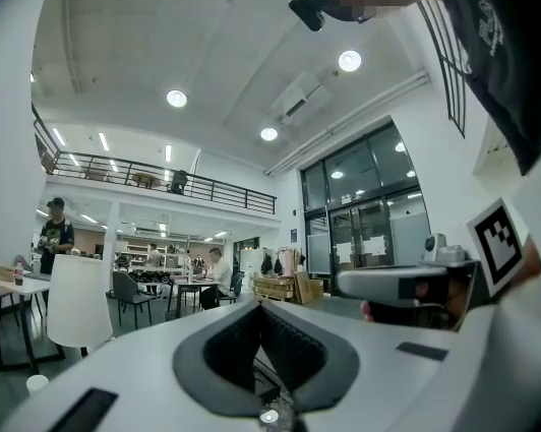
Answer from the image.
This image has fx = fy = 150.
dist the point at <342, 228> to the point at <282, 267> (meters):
2.30
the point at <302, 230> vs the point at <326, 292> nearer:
point at <326, 292>
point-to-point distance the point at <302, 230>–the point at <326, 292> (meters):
2.08
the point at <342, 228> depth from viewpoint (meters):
4.11
